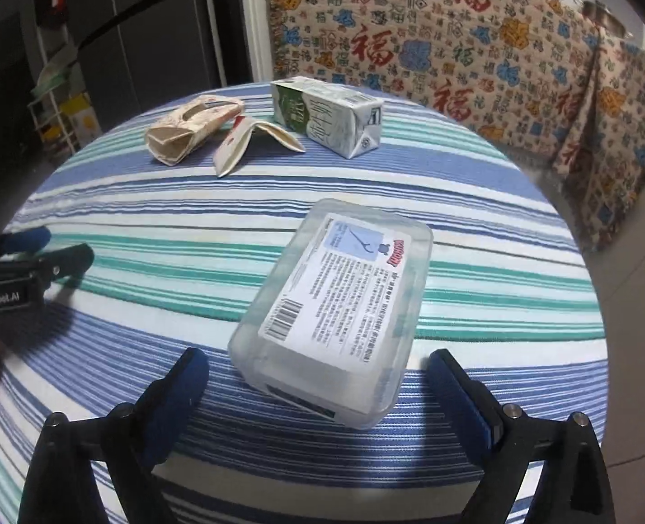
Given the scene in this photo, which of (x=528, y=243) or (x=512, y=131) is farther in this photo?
(x=512, y=131)

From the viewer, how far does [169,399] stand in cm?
6.8

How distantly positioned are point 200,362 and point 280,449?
0.04 meters

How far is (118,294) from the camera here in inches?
4.99

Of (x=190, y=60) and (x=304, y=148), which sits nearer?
(x=304, y=148)

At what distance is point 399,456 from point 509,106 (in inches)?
32.72

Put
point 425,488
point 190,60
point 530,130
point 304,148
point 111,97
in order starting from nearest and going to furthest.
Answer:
point 425,488 → point 304,148 → point 530,130 → point 190,60 → point 111,97

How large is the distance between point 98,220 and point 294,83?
0.666ft

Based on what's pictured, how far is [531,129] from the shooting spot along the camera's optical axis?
1.808 feet

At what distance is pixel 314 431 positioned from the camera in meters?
0.09

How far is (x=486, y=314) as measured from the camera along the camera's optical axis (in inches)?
4.62

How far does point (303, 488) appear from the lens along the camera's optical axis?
2.92 inches

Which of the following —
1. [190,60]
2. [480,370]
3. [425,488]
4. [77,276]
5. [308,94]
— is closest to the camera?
[425,488]

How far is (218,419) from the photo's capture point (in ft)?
0.29

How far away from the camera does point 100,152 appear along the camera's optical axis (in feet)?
0.86

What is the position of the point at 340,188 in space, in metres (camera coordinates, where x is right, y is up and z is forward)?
(0.012, 0.048, 0.177)

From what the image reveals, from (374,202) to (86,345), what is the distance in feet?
0.63

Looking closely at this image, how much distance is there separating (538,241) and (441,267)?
3.60 inches

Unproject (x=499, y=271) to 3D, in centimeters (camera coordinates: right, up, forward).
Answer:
(10.1, -0.4, 13.4)

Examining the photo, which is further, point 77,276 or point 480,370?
point 77,276

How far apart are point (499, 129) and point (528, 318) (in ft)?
2.46

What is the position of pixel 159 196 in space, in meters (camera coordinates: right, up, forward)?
(-0.125, 0.051, 0.182)

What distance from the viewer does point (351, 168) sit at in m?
0.19
